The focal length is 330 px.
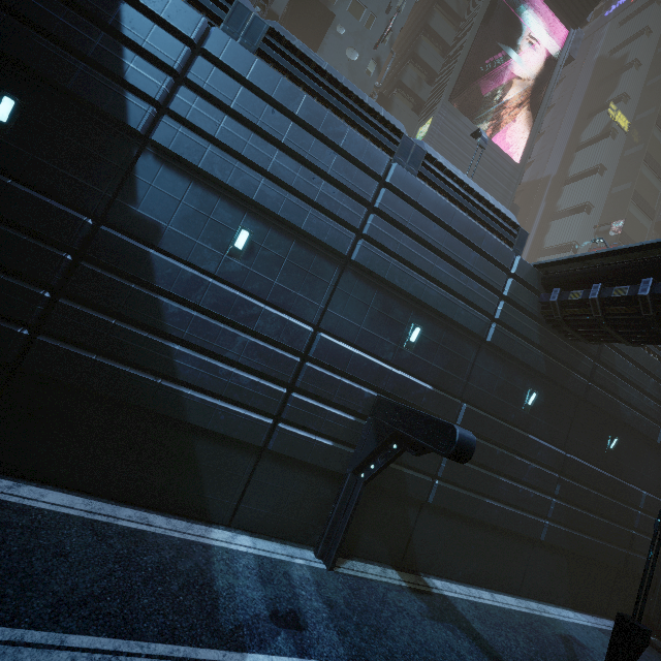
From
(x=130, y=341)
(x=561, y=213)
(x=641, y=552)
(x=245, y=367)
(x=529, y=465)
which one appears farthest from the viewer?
(x=561, y=213)

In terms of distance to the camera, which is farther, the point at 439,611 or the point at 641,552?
the point at 641,552

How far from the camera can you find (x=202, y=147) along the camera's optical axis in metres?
8.45

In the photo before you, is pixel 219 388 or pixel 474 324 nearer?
pixel 219 388

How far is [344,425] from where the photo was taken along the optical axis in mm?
9969

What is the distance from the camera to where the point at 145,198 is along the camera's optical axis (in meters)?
8.19

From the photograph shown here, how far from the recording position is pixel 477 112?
4641cm

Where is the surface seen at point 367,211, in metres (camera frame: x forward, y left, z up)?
(10.20, -1.13, 3.68)

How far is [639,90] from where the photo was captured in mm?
47469

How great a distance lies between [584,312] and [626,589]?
47.1ft

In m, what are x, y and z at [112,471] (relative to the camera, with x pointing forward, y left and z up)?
(8.00, 5.29, -3.41)

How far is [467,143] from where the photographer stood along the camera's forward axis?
25594 millimetres

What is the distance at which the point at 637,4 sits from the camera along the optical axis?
5150cm

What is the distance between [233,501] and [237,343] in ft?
14.2

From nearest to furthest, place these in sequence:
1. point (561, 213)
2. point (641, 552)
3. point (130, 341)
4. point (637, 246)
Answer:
point (130, 341)
point (637, 246)
point (641, 552)
point (561, 213)

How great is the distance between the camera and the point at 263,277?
364 inches

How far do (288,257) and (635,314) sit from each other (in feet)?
35.3

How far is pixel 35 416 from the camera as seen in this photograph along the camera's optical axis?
7461mm

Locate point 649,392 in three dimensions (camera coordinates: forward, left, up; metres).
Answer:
(15.62, -15.06, -2.95)

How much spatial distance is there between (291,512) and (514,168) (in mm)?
30608

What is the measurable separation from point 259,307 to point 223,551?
608cm

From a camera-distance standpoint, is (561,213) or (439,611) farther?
(561,213)

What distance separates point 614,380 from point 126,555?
18.6 meters
